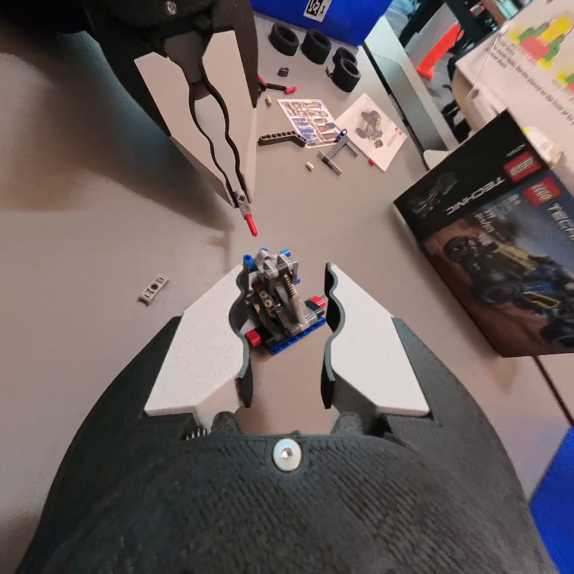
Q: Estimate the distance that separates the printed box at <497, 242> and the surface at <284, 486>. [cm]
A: They're about 33.3 cm apart.
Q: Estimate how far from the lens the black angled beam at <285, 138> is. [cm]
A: 28.8 cm, roughly.
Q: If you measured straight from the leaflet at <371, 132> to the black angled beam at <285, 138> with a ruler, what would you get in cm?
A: Around 18.0 cm, point to point.
